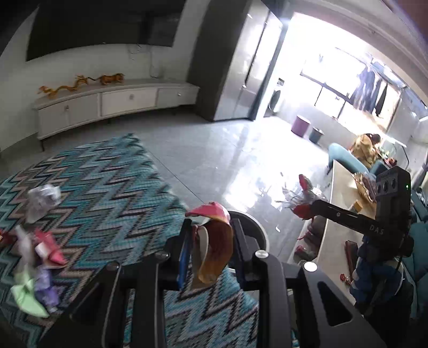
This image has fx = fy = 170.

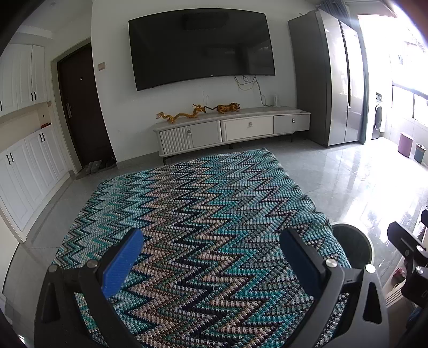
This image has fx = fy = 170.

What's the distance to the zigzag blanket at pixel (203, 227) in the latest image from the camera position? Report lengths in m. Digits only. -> 0.285
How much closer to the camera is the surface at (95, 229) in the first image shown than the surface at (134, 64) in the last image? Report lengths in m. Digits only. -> 0.992
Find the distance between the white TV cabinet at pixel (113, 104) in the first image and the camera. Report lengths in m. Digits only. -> 1.154
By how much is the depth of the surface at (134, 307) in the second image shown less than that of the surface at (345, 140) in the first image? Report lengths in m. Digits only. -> 2.450
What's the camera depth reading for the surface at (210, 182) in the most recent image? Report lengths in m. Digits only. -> 0.404
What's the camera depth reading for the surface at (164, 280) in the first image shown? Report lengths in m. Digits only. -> 0.062
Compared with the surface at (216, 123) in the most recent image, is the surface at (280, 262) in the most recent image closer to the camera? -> yes
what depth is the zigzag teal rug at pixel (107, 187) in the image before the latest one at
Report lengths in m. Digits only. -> 0.267
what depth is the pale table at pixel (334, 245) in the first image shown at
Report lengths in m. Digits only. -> 0.381
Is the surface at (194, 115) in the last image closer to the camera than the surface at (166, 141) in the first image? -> no
